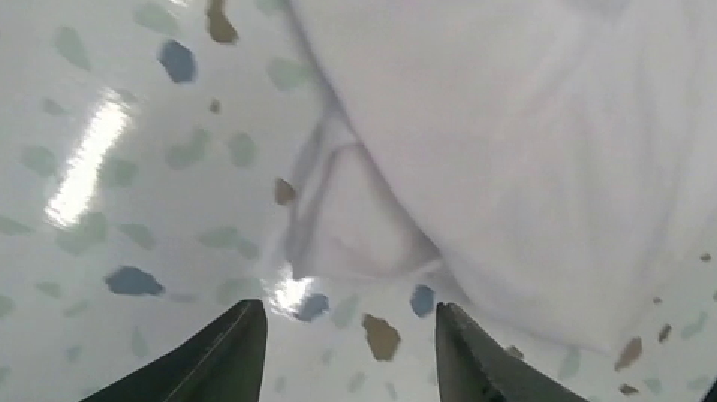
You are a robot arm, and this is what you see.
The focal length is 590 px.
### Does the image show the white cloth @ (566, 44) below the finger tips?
no

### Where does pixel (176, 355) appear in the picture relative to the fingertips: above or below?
below

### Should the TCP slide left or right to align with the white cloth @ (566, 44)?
right

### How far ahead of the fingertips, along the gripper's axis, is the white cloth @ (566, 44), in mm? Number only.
145

